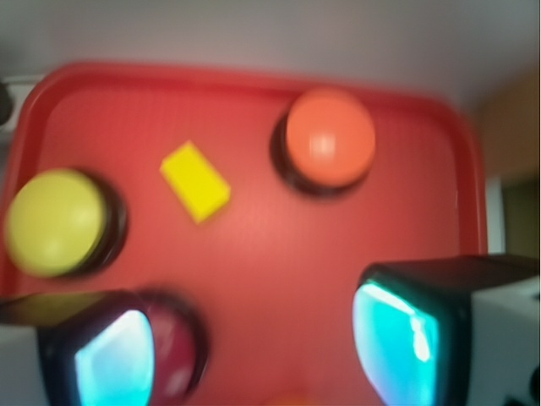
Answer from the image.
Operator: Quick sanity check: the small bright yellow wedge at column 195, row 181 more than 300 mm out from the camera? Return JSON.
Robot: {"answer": false}
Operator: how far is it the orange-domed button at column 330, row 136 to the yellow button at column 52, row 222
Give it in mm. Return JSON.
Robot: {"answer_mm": 213}
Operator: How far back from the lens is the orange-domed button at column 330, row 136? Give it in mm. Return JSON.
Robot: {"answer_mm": 213}
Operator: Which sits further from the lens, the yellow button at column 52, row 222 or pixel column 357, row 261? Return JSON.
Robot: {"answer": "pixel column 357, row 261"}
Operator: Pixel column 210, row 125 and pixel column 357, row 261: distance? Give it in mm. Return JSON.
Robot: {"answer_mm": 173}
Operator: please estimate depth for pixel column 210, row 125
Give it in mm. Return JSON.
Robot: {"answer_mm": 243}
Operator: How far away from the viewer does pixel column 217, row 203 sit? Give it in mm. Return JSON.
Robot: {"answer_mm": 223}
